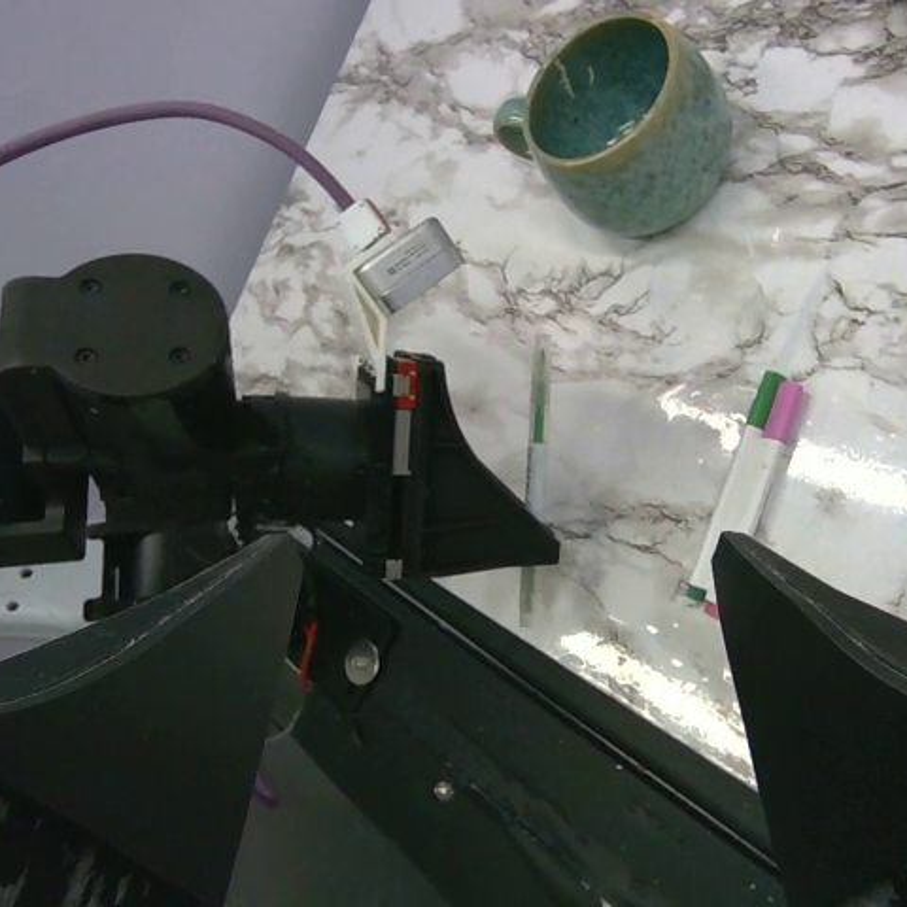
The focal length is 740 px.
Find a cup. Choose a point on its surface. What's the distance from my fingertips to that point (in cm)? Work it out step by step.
Where the fingertips would meet: at (503, 556), depth ≈ 14.9 cm
Cup: at (662, 161), depth ≈ 38.0 cm
Ahead = object depth - fingertip depth = 38.0 - 14.9 = 23.1 cm
Right of the fingertips ≈ 7.2 cm
Down from the fingertips ≈ -17.2 cm
Distance = sqrt(ahead^2 + right^2 + down^2) = sqrt(23.1^2 + 7.2^2 + (-17.2)^2) = 29.7 cm
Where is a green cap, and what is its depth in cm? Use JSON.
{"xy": [770, 382], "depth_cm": 37.7}
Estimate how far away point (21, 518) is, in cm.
27.6
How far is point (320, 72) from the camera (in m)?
0.705
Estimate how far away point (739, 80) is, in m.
0.440
